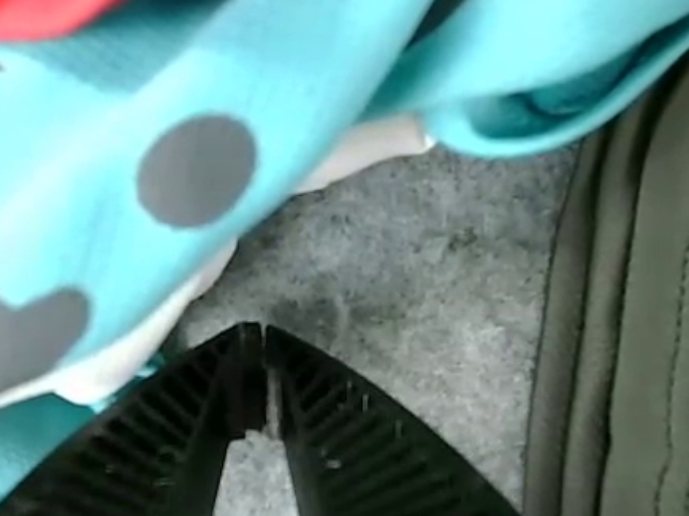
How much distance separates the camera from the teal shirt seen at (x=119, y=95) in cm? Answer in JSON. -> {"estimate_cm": 6.5}
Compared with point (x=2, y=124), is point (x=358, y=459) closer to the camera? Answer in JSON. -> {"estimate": false}
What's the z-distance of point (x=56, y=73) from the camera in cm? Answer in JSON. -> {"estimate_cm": 6.6}
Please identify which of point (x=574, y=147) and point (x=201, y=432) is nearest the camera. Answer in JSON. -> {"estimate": "point (x=201, y=432)"}
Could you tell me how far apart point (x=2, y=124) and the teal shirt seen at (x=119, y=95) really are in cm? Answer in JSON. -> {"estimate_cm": 1.1}
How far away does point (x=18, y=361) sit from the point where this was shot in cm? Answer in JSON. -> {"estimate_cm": 6.3}
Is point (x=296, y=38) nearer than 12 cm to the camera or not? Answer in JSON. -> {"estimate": true}
